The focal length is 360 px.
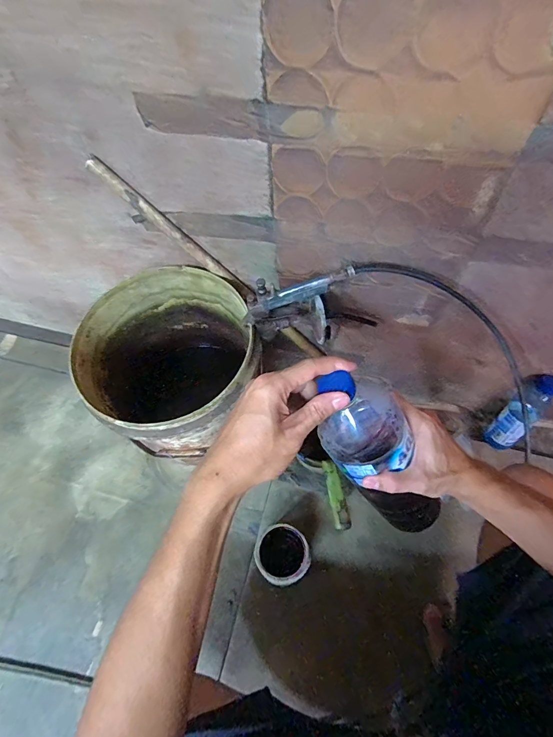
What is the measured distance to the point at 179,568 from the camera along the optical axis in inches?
10.00

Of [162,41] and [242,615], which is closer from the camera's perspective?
[162,41]

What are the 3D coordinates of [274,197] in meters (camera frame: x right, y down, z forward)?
(-0.003, -0.252, 0.530)

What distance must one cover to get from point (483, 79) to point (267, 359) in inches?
24.78

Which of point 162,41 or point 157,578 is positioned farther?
point 162,41

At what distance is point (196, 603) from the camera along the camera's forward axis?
26.4cm

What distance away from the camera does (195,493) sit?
27.4cm

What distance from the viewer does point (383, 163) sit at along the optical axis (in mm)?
463

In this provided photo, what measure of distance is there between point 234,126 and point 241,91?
0.132ft

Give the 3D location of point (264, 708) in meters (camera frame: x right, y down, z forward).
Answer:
(-0.015, 0.428, 0.453)

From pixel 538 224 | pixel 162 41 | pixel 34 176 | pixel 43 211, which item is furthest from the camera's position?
pixel 43 211

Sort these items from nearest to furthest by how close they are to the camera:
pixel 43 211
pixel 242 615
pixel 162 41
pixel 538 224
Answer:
1. pixel 162 41
2. pixel 538 224
3. pixel 43 211
4. pixel 242 615

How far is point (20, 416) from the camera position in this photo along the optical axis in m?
0.950

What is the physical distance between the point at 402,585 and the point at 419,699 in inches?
6.79

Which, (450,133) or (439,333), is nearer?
(450,133)

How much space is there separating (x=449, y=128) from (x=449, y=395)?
610mm

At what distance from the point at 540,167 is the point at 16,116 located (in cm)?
69.8

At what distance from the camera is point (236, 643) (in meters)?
0.701

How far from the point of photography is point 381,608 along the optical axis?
27.76 inches

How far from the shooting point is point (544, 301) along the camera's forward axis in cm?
59.6

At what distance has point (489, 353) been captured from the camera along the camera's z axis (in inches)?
28.09

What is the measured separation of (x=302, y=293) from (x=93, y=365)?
393 mm

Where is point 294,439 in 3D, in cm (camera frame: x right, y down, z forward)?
(1.5, 5.8, 29.5)
